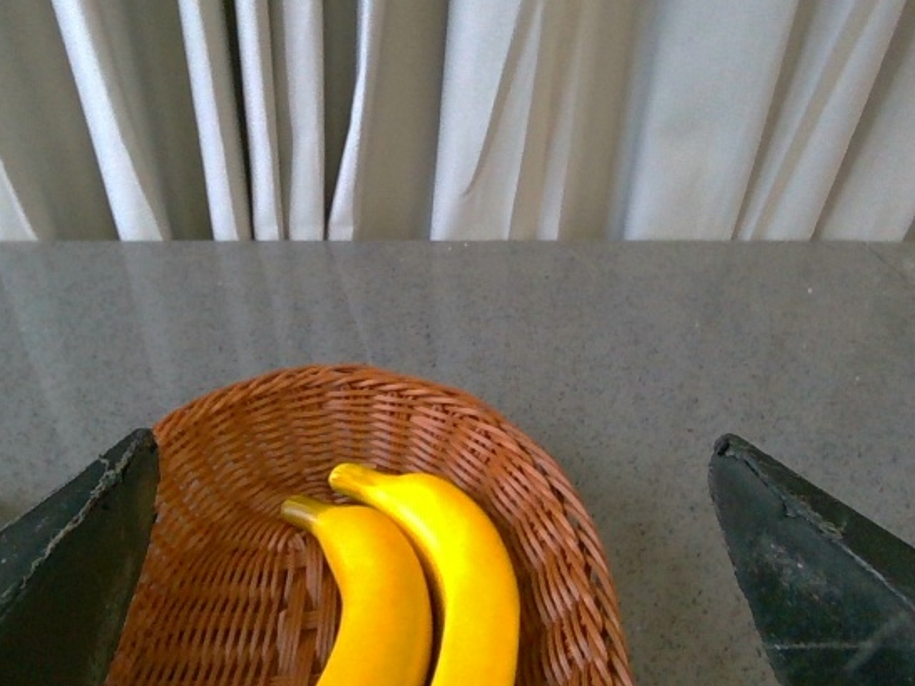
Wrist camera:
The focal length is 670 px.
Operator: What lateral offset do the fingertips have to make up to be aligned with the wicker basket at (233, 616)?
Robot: Left: 7.7 cm.
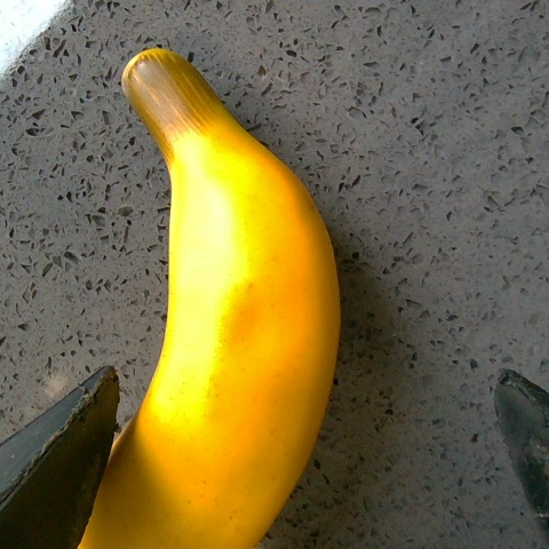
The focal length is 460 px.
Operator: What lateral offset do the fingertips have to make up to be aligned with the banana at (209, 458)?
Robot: Left: 1.9 cm.
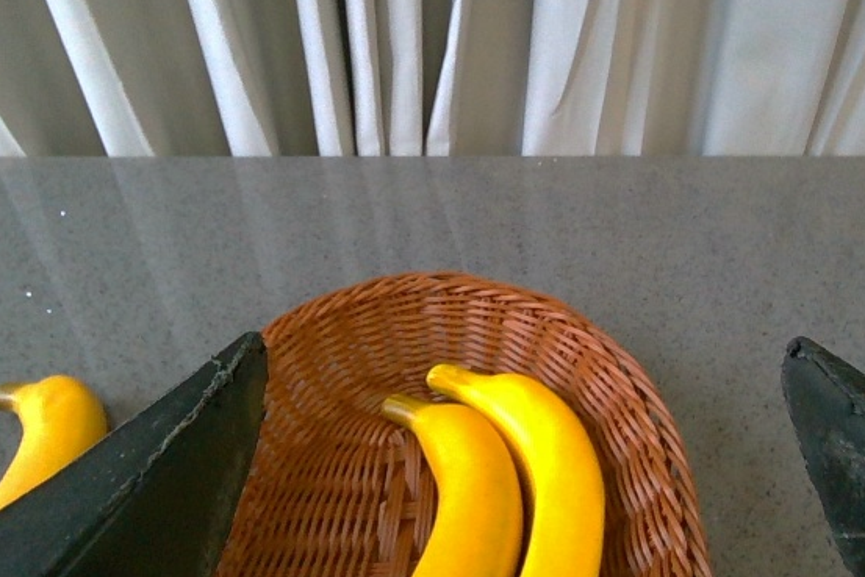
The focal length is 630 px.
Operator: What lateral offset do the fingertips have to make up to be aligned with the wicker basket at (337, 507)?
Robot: Left: 7.8 cm.
